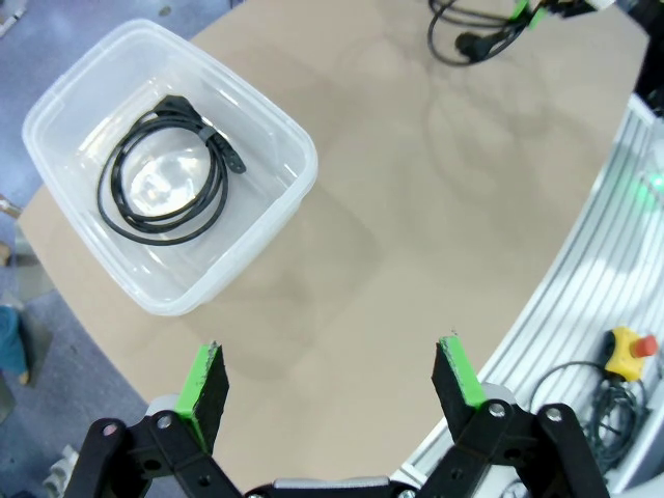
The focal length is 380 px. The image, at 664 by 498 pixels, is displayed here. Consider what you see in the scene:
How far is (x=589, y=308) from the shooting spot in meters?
0.561

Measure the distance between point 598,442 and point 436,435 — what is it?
31.7cm

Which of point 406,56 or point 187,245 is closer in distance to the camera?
point 187,245

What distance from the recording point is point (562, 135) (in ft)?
1.524

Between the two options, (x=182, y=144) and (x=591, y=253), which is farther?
(x=591, y=253)

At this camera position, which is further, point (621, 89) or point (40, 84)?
point (40, 84)

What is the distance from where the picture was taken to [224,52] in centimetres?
47.5

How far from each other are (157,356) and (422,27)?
58.6 centimetres

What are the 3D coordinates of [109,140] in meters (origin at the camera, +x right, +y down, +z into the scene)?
(-0.300, -0.155, 0.431)

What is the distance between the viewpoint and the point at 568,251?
0.580 m

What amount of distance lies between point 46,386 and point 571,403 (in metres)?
1.764

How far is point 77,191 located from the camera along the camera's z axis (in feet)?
1.268

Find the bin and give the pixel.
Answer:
(248,255)

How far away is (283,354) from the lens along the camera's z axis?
39.2cm

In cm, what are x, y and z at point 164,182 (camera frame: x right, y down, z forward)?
(-20.4, -9.0, 42.4)

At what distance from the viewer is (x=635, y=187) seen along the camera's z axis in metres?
0.616

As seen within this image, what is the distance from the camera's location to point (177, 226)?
393 millimetres

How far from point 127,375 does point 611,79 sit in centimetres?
89.7
